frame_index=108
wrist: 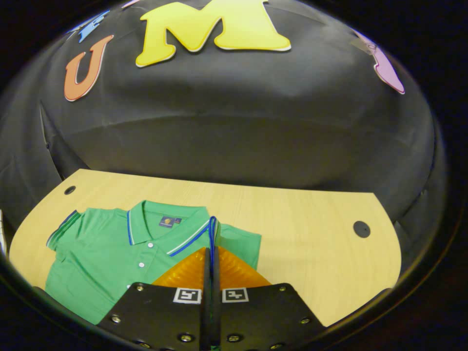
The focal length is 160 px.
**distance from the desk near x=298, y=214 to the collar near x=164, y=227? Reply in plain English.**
Roughly 26.4 cm.

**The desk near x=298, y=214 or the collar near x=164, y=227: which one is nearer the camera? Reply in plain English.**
The collar, by the look of it.

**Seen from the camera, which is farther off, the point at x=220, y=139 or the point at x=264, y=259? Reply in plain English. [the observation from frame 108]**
The farther one is the point at x=220, y=139.

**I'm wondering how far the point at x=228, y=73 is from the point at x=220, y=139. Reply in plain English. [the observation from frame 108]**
Looks like 16.4 cm.

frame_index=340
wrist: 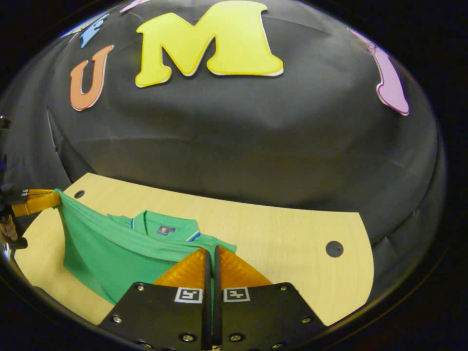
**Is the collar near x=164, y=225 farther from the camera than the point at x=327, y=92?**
yes

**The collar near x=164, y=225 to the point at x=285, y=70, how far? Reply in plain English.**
Roughly 46.8 cm.

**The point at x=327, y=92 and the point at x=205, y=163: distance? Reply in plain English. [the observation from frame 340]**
Straight line: 34.5 cm.

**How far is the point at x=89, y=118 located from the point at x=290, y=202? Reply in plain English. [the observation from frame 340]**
approx 74.0 cm

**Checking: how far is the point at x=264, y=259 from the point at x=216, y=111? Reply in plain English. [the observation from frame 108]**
approx 32.0 cm

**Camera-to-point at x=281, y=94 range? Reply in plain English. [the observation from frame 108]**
Looks like 25.5 cm.

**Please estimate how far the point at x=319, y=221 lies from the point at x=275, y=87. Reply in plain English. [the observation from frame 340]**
My estimate is 37.6 cm.

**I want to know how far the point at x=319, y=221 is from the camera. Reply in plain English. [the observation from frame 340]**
I'd estimate 35.9 cm.

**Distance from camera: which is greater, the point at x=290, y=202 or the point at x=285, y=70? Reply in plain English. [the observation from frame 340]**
The point at x=290, y=202 is deeper.

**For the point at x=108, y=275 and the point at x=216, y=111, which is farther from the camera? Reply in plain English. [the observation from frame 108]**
The point at x=216, y=111 is the more distant one.

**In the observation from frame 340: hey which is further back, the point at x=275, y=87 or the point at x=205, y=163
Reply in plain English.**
the point at x=205, y=163

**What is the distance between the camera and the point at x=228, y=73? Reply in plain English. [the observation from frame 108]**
It's about 24.3 cm away.

